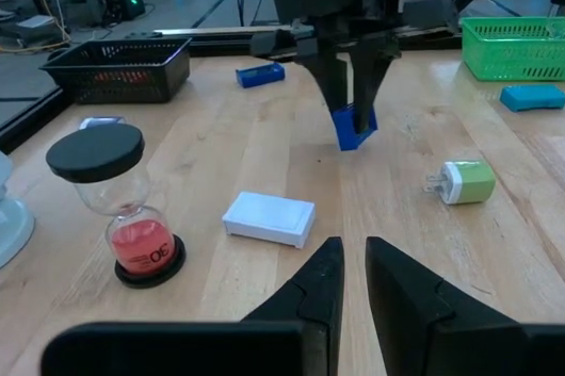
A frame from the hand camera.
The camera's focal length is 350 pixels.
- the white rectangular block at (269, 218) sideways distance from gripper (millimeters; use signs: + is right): -47
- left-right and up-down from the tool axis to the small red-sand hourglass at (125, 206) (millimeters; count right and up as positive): [-123, -22]
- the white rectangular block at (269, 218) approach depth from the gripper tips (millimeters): 130
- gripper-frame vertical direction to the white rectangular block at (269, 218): down
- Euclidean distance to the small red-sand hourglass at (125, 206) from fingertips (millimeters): 152
